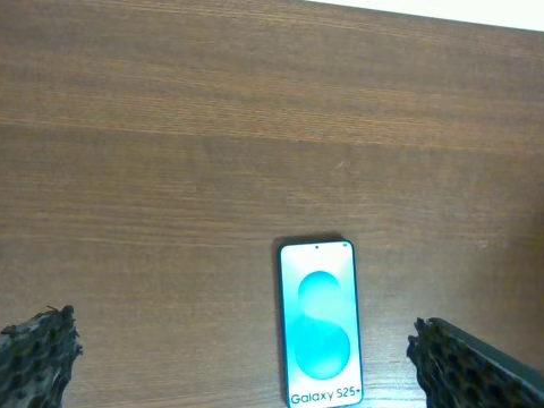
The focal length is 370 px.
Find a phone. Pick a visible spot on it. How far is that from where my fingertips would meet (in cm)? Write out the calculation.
Where the fingertips would meet: at (247, 335), depth ≈ 9.5 cm
Phone: at (322, 341), depth ≈ 34.8 cm
Ahead = object depth - fingertip depth = 34.8 - 9.5 = 25.3 cm
Right of the fingertips ≈ 6.8 cm
Down from the fingertips ≈ 9.6 cm
Total distance = √(ahead² + right² + down²) = √(25.3² + 6.8² + 9.6²) = 27.9 cm
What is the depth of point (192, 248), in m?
0.342
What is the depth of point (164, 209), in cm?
34.0
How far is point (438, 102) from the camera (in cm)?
40.0
